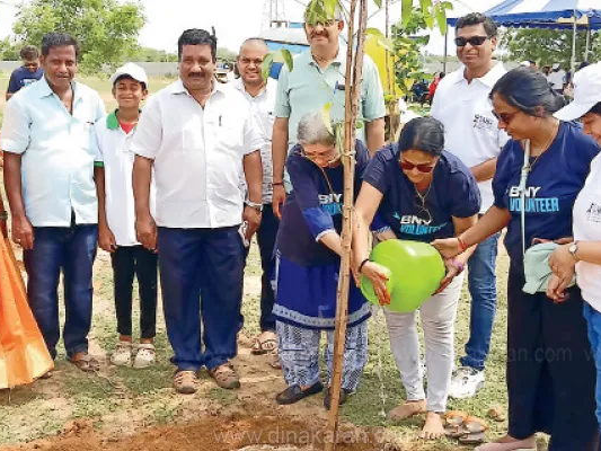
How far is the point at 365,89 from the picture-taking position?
3902 millimetres

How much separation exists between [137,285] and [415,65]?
296 cm

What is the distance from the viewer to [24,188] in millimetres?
3963

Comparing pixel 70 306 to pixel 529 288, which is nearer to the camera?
pixel 529 288

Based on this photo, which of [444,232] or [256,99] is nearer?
[444,232]

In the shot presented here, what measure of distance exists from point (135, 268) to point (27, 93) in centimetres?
123

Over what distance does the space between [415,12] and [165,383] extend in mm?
2797

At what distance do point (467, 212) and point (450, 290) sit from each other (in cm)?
41

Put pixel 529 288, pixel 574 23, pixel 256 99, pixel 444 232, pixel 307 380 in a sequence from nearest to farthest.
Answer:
pixel 529 288
pixel 444 232
pixel 307 380
pixel 256 99
pixel 574 23

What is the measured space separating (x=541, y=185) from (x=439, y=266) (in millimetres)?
532

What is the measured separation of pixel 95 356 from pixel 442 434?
7.49 ft

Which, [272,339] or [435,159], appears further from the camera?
[272,339]

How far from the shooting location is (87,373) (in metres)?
4.27

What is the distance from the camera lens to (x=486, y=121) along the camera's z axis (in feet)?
12.4

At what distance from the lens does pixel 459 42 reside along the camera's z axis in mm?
3888

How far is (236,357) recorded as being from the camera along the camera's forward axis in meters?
4.55

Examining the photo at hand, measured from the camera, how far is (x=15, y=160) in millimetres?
3904

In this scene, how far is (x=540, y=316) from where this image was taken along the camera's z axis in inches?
116

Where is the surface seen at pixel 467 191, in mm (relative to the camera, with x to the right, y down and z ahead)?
(729, -150, 3128)

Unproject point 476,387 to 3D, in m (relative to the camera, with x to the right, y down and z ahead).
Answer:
(0.97, 0.89, 3.95)

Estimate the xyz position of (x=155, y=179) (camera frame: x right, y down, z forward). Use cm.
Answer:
(-80, -25, 395)

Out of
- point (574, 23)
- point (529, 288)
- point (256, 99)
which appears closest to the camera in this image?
point (529, 288)

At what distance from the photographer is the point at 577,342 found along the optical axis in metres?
2.82
